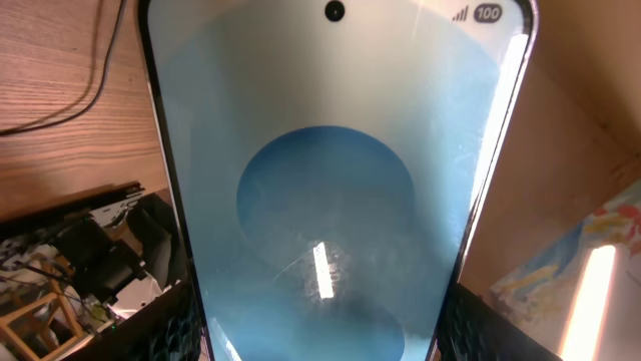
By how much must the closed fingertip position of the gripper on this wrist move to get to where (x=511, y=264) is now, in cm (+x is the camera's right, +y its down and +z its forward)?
(51.3, 18.9, 77.3)

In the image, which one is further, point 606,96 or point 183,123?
point 606,96

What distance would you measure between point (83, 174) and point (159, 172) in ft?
0.65

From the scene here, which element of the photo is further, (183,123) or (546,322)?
(546,322)

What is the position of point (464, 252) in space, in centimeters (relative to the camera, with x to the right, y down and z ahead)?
(3.5, 1.7, 8.0)

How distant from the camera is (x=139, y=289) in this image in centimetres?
47.8

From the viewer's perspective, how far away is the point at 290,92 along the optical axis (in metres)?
0.06

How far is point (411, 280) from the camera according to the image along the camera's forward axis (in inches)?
3.33

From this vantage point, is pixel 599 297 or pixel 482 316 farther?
pixel 599 297

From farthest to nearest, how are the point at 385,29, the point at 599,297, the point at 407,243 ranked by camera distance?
1. the point at 599,297
2. the point at 407,243
3. the point at 385,29

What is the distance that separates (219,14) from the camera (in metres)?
0.06

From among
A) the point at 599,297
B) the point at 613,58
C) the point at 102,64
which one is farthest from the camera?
the point at 599,297

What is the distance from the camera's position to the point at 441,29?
2.29 inches

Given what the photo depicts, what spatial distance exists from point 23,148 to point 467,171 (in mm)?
454

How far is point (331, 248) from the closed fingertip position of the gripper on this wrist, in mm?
22

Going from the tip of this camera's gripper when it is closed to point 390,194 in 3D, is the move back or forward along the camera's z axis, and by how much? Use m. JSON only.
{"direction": "back", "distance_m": 0.021}

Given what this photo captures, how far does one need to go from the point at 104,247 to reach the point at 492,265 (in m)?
0.90

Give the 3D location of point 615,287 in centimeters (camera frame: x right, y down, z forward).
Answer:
(232.5, 83.4, 253.9)

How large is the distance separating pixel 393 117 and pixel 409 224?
2.6cm

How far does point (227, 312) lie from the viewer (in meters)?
0.09

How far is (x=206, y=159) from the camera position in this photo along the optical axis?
0.233ft

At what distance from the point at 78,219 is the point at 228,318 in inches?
20.96

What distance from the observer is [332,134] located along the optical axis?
68mm

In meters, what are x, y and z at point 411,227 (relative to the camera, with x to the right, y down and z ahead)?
(0.022, 0.011, 0.078)

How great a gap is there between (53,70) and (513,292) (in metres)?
3.21

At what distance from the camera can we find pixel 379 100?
0.07 meters

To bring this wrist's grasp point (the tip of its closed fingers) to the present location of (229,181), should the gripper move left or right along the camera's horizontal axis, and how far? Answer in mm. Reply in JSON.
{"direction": "left", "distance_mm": 20}
